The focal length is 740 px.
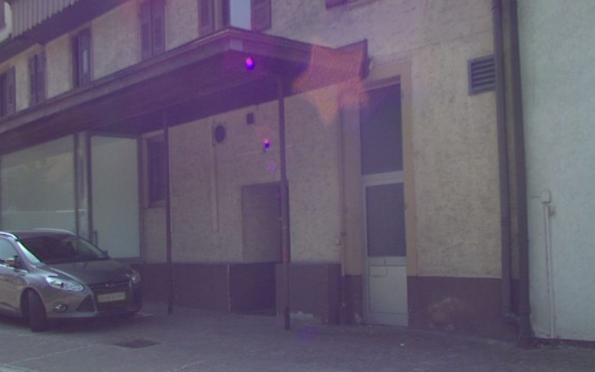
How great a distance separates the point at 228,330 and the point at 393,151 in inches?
133

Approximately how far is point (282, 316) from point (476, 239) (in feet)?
11.3

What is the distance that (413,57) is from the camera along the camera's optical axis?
998 cm

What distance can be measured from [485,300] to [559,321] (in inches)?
38.2

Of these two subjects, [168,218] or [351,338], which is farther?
[168,218]

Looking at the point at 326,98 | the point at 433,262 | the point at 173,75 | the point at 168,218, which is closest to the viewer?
the point at 433,262

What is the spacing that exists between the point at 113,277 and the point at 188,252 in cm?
281

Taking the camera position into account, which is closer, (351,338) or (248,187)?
(351,338)

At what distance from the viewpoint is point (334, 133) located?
1108 cm

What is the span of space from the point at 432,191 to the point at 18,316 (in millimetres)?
6617

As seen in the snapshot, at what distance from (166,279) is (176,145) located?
8.10 feet

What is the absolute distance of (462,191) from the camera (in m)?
9.40

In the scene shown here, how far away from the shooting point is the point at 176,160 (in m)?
14.1

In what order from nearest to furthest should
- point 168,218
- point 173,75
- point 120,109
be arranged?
1. point 173,75
2. point 120,109
3. point 168,218

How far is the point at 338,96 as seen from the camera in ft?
36.0

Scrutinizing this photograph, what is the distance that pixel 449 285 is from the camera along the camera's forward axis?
9450 millimetres

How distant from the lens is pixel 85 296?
10797 millimetres

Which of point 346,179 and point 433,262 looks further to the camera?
point 346,179

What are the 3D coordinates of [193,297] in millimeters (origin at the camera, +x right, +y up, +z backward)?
(-1849, -1938, -13158)

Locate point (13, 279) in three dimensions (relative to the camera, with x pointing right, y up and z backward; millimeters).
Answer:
(-4402, -1413, -11308)

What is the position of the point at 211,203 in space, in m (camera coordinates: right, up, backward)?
(-1.55, -0.31, -13.29)

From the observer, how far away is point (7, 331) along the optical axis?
11170 mm

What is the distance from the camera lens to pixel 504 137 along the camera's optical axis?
29.0 feet
